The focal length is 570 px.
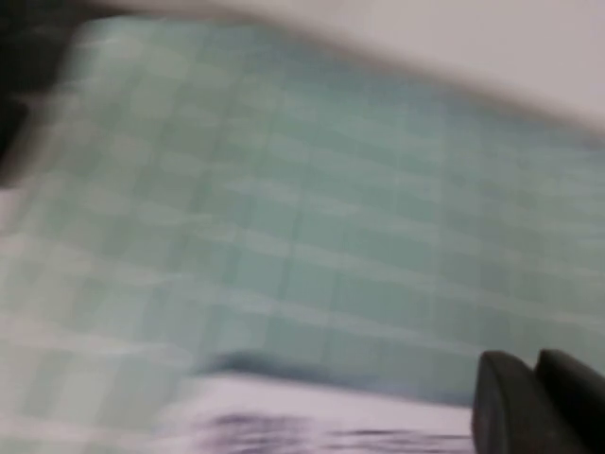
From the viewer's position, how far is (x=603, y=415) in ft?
0.30

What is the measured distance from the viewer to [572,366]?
0.10 meters

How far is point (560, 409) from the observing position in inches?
3.77

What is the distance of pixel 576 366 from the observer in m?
0.10
